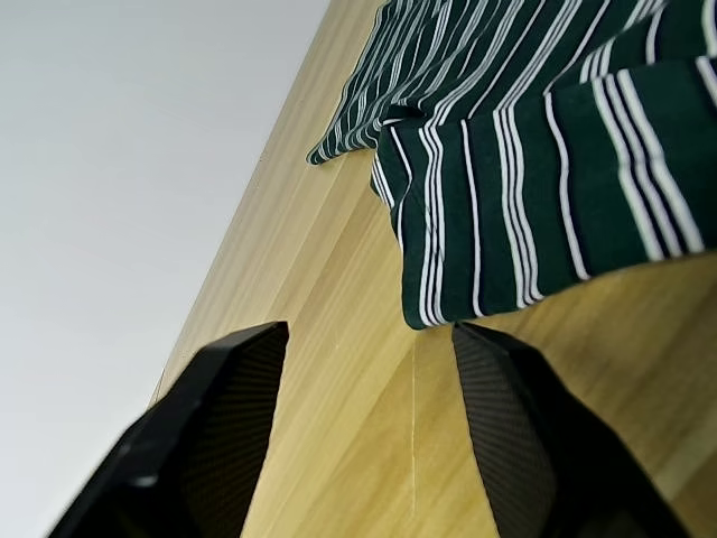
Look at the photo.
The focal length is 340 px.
| z offset the surface at [230, 135] from the surface at [506, 34] | 45.8 centimetres |
| line length the surface at [506, 34] to the surface at [658, 367] | 17.4 centimetres |
| the surface at [599, 65] to the surface at [277, 372] dist | 15.0 centimetres |
| depth margin the surface at [111, 211] over the surface at [657, 433] | 51.2 centimetres |
| the surface at [599, 65] distance from viewpoint | 11.8 centimetres |
| estimated depth of the surface at [277, 372] | 9.5 centimetres |
| depth of the surface at [658, 367] | 9.4 centimetres |
| the surface at [657, 433] → the surface at [230, 135] length | 71.5 centimetres |
